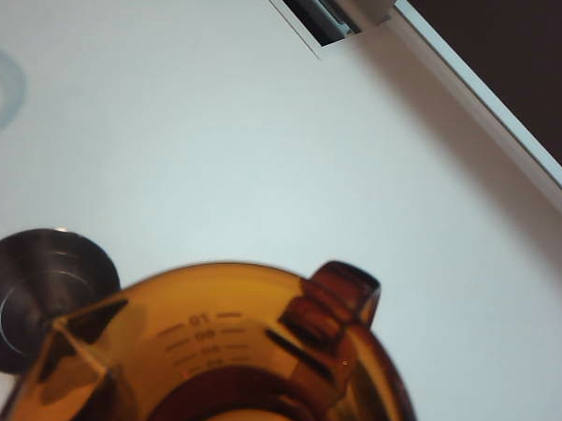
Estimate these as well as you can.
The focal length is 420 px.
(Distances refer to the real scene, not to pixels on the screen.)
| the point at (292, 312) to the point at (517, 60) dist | 0.43 meters. |
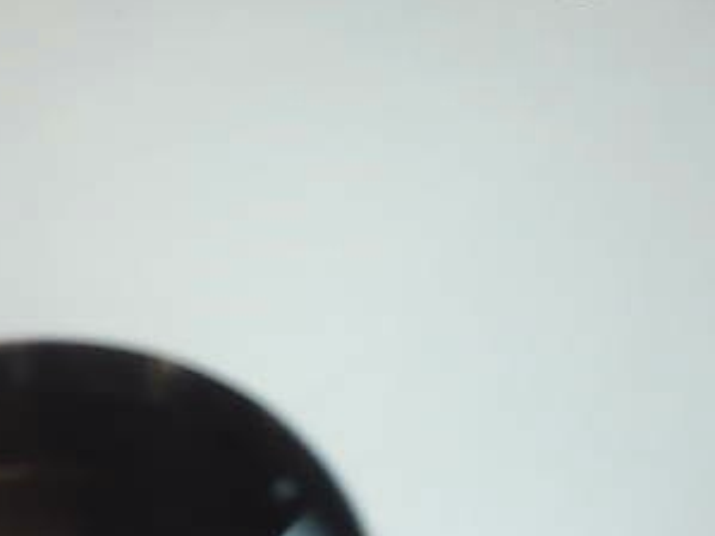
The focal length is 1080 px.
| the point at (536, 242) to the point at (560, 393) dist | 0.05 meters. |
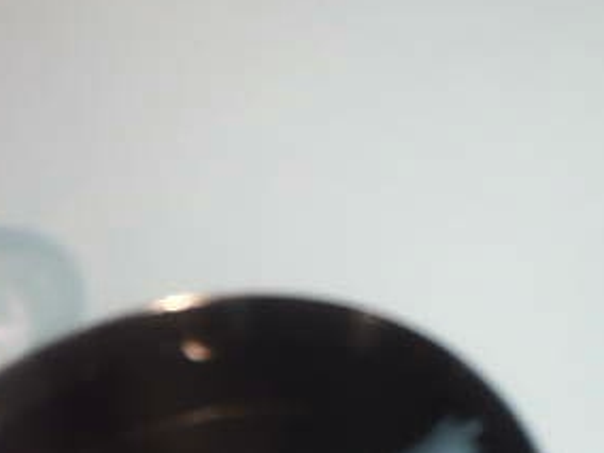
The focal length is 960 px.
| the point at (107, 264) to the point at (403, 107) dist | 0.10 meters. |
